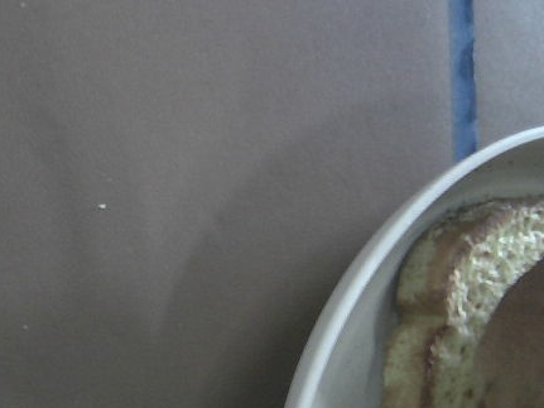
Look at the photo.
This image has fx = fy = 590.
depth of pixel 264,277 ... 17.0 cm
camera range to pixel 196,346 ... 16.3 cm
camera proximity pixel 461,308 vs pixel 437,106 ... pixel 461,308
pixel 412,10 depth value ... 18.6 cm
